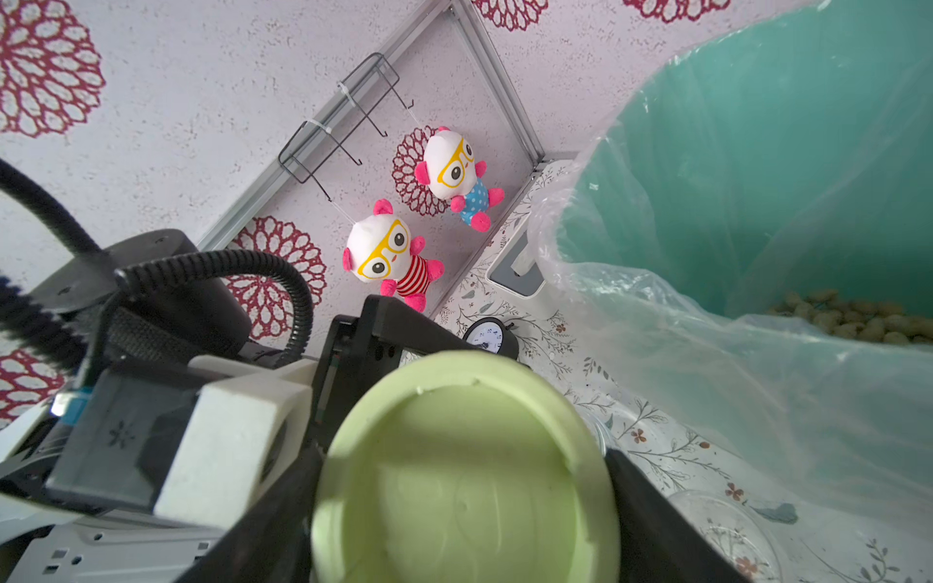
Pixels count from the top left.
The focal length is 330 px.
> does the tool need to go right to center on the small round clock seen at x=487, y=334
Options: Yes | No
Yes
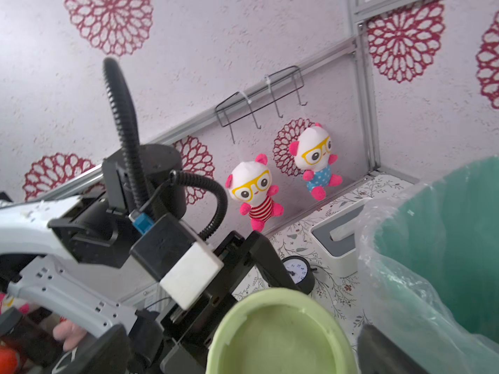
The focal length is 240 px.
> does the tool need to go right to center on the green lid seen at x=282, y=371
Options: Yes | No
Yes
